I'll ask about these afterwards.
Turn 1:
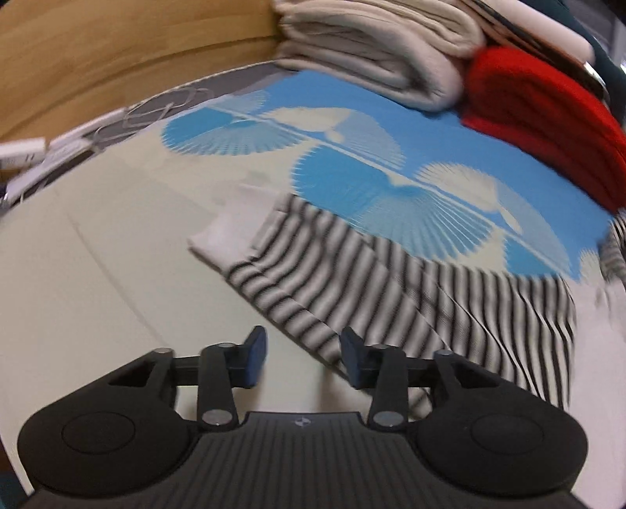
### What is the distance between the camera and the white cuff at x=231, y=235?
10.9 in

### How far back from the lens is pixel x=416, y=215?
13.0 in

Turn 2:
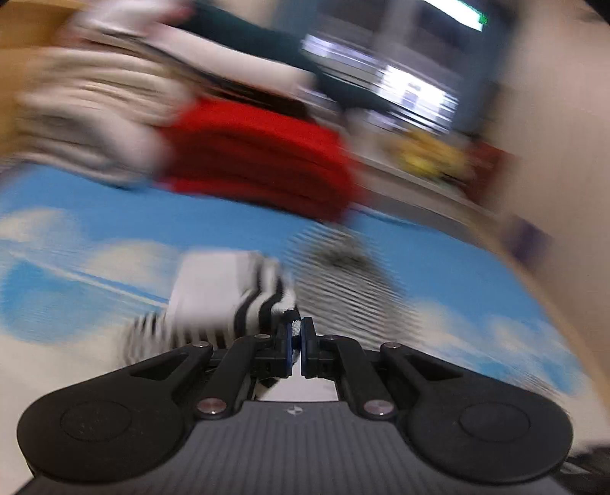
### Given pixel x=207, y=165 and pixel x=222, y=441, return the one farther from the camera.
Pixel x=207, y=165

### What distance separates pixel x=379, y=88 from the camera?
70.6 in

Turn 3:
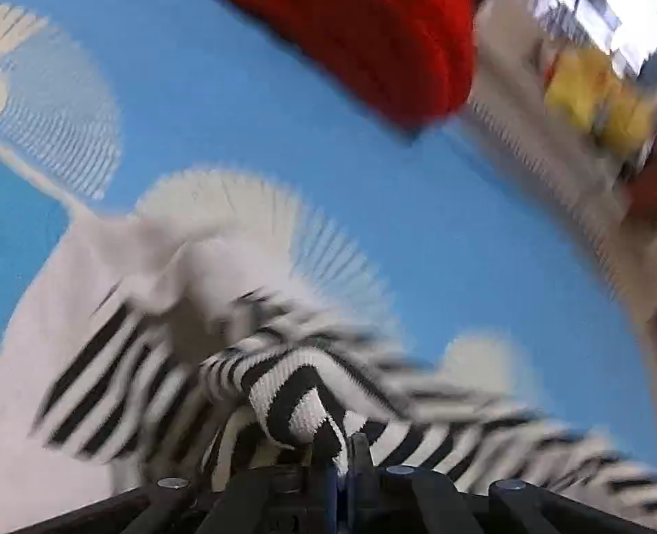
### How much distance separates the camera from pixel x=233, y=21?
23.2 in

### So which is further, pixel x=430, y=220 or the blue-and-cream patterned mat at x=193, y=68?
Pixel x=430, y=220

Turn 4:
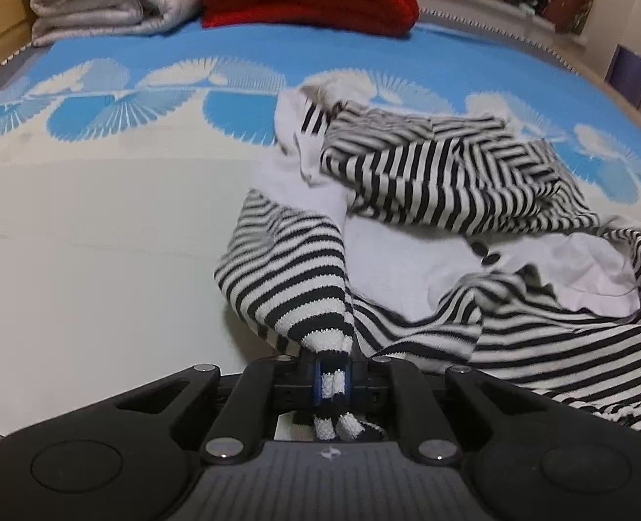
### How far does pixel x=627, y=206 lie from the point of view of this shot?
18.6 in

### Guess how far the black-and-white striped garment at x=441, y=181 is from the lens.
13.5 in

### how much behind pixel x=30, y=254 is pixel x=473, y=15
33.8 in

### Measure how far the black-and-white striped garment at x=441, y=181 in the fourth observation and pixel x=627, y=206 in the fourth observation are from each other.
17.6 in

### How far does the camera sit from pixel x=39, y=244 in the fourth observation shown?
12.0 in

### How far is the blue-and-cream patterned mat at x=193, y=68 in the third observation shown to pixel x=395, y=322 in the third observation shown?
12.5 in

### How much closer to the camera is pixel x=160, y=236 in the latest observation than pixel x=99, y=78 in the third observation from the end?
8.5 in

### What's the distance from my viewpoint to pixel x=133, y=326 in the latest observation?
10.5 in

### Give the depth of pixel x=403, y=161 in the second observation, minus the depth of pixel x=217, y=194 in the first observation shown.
38.2 in

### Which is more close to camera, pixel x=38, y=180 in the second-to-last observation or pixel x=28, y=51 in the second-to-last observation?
Pixel x=38, y=180 in the second-to-last observation

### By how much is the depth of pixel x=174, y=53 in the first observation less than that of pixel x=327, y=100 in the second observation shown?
11.9 in

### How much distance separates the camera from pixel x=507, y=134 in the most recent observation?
17.2 in

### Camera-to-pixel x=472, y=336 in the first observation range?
8.3 in

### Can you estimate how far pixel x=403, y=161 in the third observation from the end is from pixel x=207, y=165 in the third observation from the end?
39.5 in

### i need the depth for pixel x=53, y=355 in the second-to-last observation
9.2 in

